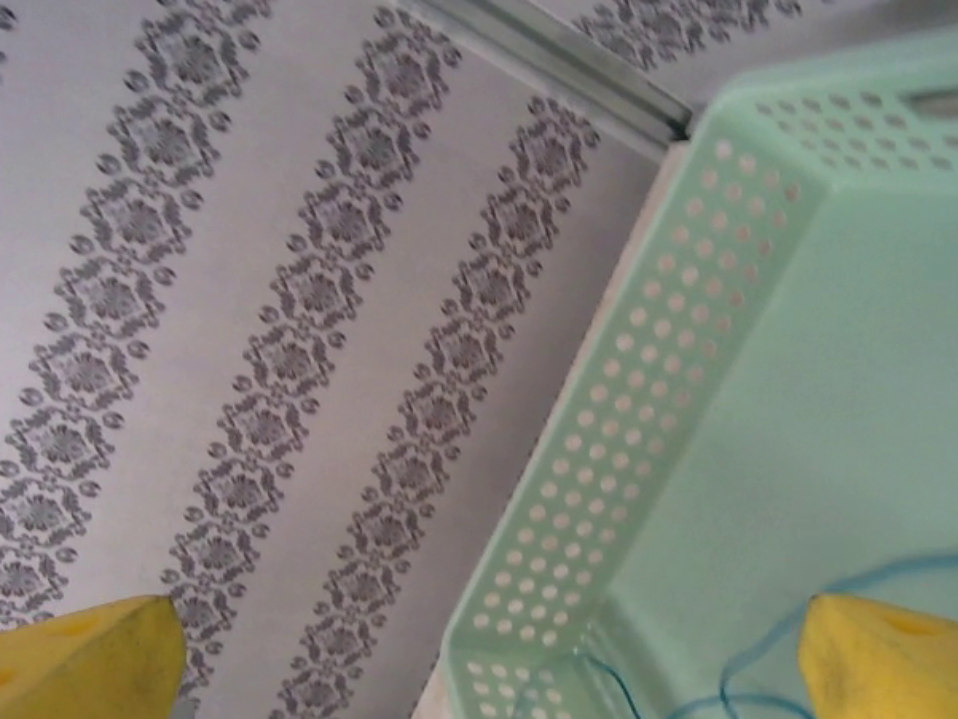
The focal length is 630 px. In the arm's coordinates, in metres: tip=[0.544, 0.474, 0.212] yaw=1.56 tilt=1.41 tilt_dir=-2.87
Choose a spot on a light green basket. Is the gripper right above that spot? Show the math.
Light green basket: pixel (772, 429)
Spot straight below the gripper: right of the image
Error right in the image ≈ -0.048 m
Error up in the image ≈ 0.160 m
Image right, in the arm's axes = (cos(yaw), sin(yaw)) = (cos(1.56), sin(1.56)) = (0.011, 1.000)
Image up, in the arm's axes = (-sin(yaw), cos(yaw)) = (-1.000, 0.011)
Move = error right × image right + error up × image up = -0.048 × (0.011, 1.000) + 0.160 × (-1.000, 0.011) = (-0.161, -0.046) m
Target = tip + move = (0.544, 0.474) + (-0.161, -0.046) = (0.383, 0.428) m
Length of the move = √((-0.161)² + (-0.046)²) = 0.167 m
Lined up (within 0.02 m)? 0.167 ≥ 0.02, so no
